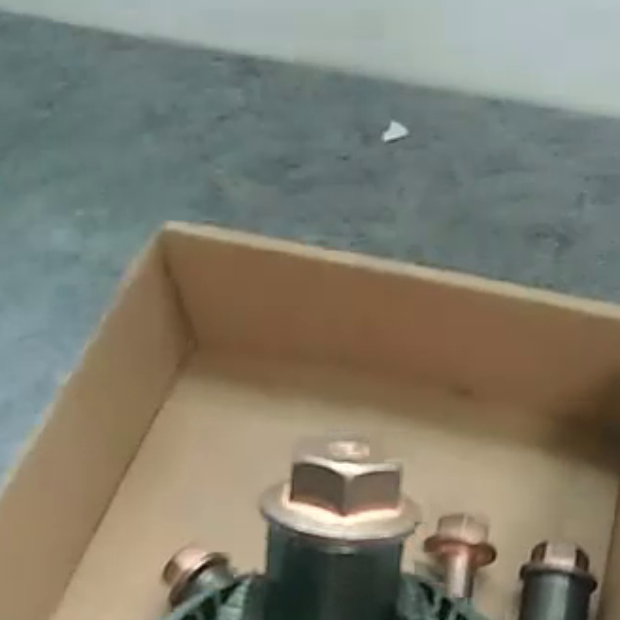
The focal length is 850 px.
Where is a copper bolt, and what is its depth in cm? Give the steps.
Position in the image: (460, 549)
Opposite edges: (433, 535), (482, 567)
Size in the image = √((482 - 433)² + (567 - 535)²) = 59 px
Real size ≈ 1.6 cm
Depth = focal length × real size / size in the image = 850 × 1.6 / 59 = 23.1 cm
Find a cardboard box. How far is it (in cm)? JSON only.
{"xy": [519, 398], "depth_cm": 26.7}
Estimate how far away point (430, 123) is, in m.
0.350
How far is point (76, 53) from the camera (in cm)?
38.9
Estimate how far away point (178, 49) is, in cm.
38.6
